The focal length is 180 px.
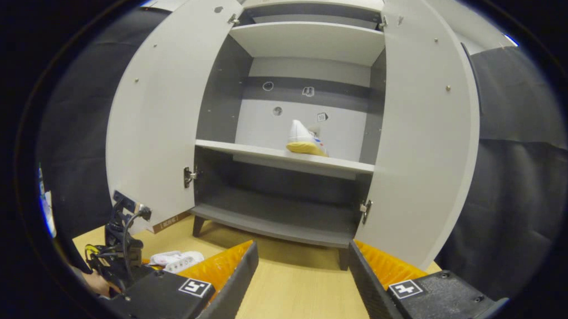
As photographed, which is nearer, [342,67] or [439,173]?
[439,173]

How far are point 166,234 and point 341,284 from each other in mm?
550

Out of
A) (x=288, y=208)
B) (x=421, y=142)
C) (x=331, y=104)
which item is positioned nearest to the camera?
(x=421, y=142)

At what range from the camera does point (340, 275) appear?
35.2 cm

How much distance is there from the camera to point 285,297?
0.902ft

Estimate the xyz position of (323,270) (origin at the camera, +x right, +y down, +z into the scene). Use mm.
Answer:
(97, 332, 377)

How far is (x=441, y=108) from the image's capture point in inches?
5.31

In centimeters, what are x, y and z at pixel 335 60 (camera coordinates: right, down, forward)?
(19.3, -46.5, 60.1)

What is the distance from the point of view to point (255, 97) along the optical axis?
0.680 m

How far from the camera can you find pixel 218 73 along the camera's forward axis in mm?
473

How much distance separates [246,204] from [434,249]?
1.652 feet

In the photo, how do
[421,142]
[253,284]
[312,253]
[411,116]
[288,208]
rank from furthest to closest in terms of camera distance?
[288,208] → [312,253] → [253,284] → [411,116] → [421,142]

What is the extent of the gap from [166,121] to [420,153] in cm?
47.4

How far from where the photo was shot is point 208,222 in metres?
0.580

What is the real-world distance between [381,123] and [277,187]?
44.1 centimetres

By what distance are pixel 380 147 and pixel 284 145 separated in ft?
1.287

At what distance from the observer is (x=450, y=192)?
10.9 centimetres

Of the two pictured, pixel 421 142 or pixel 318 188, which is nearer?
pixel 421 142

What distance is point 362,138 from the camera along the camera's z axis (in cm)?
60.5

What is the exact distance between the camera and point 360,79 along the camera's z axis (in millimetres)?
584

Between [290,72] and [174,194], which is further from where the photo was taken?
[290,72]

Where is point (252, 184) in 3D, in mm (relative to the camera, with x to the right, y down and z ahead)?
(-124, 110, 679)

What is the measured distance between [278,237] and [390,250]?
0.258 meters
